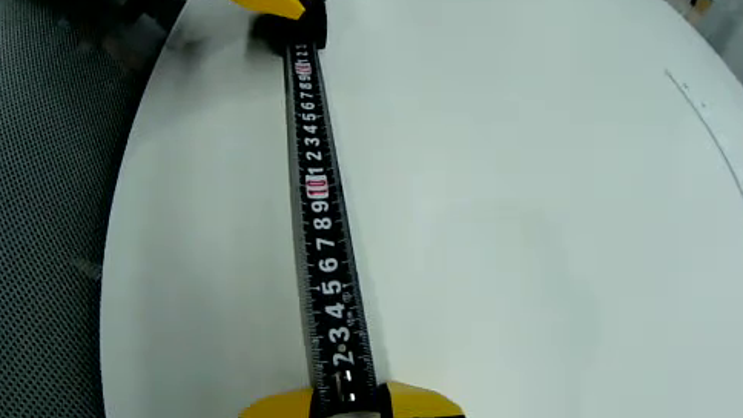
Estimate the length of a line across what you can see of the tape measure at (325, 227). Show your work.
Real span ≈ 2.3 cm
Opposite edges: (295, 233), (348, 224)
Apparent span = √((348 − 295)² + (233 − 224)²) = 54 px
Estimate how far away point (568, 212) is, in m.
0.155
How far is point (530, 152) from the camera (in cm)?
17.2
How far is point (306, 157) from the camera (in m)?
0.157
